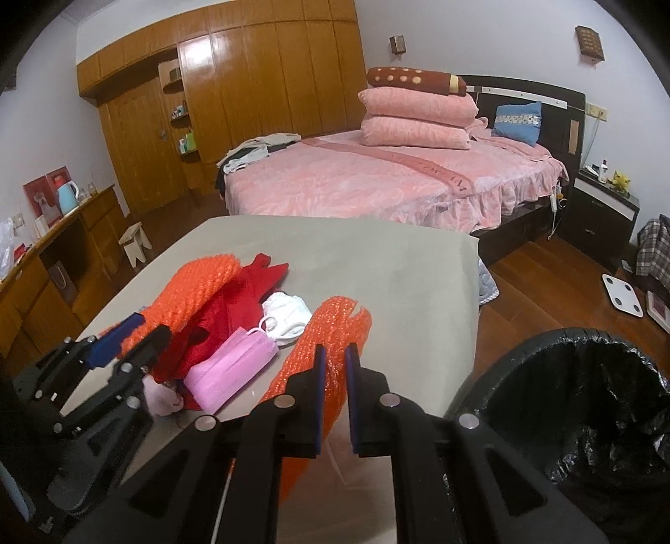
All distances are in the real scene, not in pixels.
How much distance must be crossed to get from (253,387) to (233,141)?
314.4cm

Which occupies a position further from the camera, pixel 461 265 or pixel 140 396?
pixel 461 265

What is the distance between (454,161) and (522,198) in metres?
0.40

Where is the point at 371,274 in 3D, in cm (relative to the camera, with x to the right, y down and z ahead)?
(4.6, -1.5, 32.3)

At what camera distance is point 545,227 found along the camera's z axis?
1.14 m

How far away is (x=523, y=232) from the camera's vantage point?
104.5 cm

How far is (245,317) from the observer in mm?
232

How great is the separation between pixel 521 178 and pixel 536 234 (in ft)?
1.44

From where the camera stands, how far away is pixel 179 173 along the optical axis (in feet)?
9.17

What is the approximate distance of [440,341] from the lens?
230mm

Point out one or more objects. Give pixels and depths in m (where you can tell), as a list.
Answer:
- pink bed (377, 180): 0.770 m
- red wrapper (235, 310): 0.232 m
- black bag (586, 419)
- white mask (289, 314): 0.237 m
- small stool (134, 243): 1.543 m
- white scale (624, 297)

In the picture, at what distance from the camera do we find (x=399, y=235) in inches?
15.32

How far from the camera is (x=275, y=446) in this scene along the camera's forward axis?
5.7 centimetres

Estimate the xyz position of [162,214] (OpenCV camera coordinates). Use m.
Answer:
(-2.191, -0.904, 2.629)

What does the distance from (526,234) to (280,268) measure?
1.34 m

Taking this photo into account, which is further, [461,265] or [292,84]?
[292,84]

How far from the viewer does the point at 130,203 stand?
2.63 m

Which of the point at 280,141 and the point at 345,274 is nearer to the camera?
the point at 345,274
